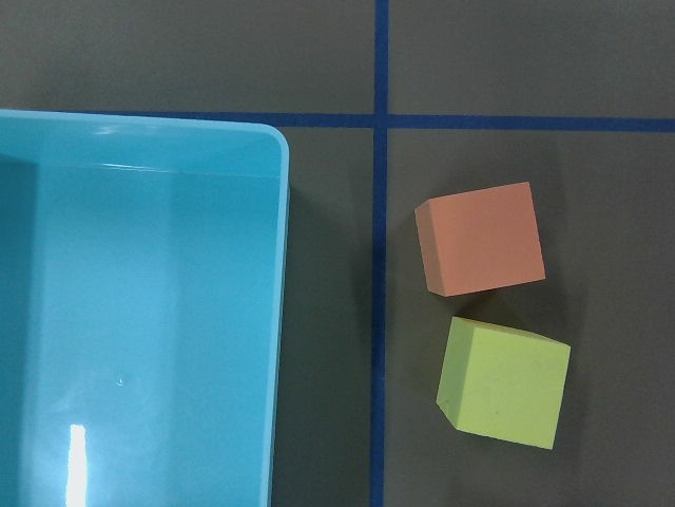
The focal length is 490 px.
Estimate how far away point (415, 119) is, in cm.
36.0
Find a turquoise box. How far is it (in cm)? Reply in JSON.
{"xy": [137, 317], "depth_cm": 35.8}
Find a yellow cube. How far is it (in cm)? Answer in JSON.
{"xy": [503, 383], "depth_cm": 30.0}
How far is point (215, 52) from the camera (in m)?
0.361
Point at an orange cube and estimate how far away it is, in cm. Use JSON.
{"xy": [480, 237], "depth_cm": 30.1}
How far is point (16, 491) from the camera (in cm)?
35.7
